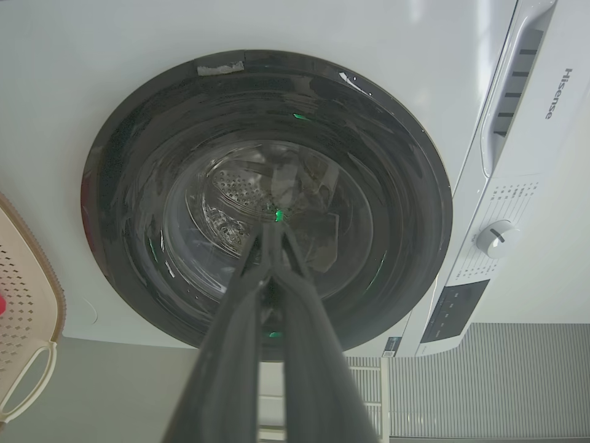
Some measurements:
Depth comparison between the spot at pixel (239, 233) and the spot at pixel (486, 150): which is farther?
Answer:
spot at pixel (239, 233)
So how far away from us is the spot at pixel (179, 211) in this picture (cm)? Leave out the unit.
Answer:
43.9
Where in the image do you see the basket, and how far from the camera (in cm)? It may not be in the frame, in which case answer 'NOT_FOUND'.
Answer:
(2, 277), 43.6 cm
